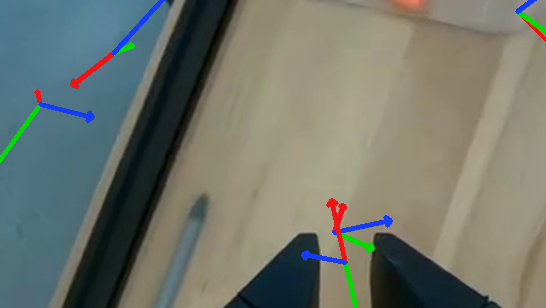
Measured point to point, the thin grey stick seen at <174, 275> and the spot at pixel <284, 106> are 10.7 cm apart.
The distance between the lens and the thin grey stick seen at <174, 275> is 27.1 cm.
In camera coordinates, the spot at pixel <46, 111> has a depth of 127.4 cm.
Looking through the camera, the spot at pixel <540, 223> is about 23.9 cm away.
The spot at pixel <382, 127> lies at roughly 26.4 cm from the camera.
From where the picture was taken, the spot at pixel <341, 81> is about 27.3 cm away.
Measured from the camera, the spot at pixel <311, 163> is 26.9 cm away.
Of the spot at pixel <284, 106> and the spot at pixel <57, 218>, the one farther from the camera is the spot at pixel <57, 218>.
